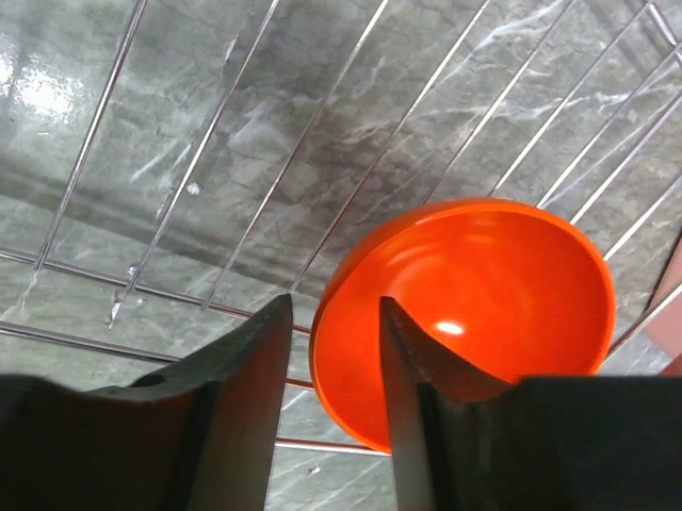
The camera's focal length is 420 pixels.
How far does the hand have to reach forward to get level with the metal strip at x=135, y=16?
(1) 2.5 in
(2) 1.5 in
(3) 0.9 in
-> 1
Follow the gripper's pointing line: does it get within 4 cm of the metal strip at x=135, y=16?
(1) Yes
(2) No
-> 2
